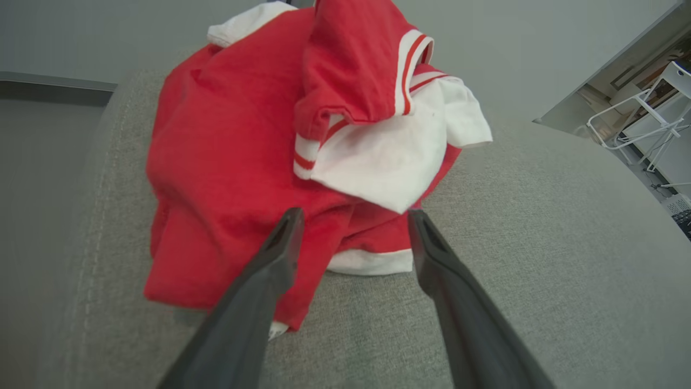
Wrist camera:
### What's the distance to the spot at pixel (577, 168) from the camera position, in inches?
Approx. 15.5 inches.

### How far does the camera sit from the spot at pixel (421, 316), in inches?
Approx. 6.0 inches.

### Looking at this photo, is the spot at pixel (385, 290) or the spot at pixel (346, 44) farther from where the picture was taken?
The spot at pixel (385, 290).

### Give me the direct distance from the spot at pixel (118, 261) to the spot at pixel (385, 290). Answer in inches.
Approx. 5.7 inches.

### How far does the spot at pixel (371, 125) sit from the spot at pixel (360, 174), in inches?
Approx. 0.9 inches.

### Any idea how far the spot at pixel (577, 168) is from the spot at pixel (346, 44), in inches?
Approx. 18.1 inches.

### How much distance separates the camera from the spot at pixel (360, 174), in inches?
Approx. 4.4 inches.

